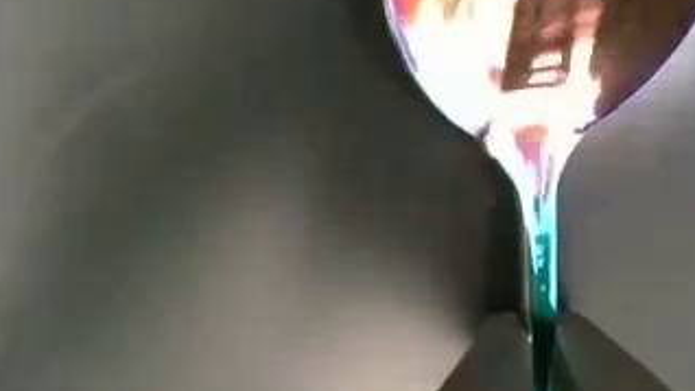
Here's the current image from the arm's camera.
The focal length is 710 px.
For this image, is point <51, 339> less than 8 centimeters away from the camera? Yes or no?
no
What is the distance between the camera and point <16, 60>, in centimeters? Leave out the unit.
9.6
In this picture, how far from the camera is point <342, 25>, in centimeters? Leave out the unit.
9.2
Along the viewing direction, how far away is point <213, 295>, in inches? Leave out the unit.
4.1
